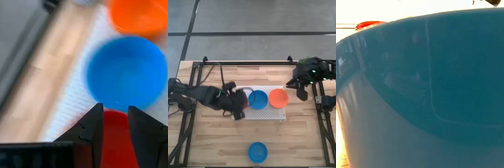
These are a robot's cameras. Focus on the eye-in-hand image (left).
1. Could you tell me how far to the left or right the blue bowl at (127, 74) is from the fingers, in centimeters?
right 3.4 centimeters
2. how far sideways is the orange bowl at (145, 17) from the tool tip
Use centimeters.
right 7.4 centimeters
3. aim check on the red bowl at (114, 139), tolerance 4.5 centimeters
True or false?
false
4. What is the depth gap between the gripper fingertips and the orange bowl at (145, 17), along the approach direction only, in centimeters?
approximately 22.5 centimeters
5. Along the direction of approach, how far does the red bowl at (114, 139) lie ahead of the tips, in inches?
approximately 3.2 inches
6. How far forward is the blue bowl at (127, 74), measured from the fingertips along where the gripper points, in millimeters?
approximately 159 millimeters
